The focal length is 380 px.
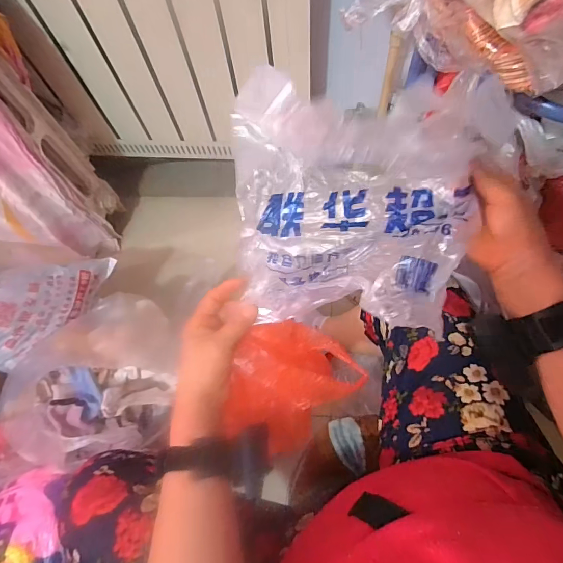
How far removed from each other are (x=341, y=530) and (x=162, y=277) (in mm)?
798

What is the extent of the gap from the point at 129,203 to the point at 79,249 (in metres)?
0.209

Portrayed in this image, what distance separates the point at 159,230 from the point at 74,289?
0.430 metres

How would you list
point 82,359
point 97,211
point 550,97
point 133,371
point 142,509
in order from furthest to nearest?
point 97,211 > point 133,371 > point 82,359 > point 142,509 > point 550,97

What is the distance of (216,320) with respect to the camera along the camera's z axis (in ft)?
1.463

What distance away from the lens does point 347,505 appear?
427 millimetres

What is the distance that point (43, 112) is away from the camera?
80.1 cm

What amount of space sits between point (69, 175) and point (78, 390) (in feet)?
1.712

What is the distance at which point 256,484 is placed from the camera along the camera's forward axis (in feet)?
1.342

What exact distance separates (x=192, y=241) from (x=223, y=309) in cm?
74.8

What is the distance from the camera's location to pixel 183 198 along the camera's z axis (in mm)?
1262

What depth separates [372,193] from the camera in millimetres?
367

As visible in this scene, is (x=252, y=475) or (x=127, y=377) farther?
(x=127, y=377)

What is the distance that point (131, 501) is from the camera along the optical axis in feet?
1.523

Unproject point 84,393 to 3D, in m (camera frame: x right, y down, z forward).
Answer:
(-0.336, 0.190, 0.692)

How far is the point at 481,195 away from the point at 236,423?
0.350 m

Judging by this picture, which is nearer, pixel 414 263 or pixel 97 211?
pixel 414 263

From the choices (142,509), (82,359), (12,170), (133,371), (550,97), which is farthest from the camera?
(12,170)

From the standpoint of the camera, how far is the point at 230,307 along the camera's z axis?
17.44 inches

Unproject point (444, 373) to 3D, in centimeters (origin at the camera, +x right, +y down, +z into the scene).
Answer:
(21.4, 11.9, 49.2)

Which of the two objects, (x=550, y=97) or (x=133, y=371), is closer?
(x=550, y=97)

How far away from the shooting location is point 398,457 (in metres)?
0.491

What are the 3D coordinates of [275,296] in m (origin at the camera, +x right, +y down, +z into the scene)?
(-0.005, 0.015, 0.421)
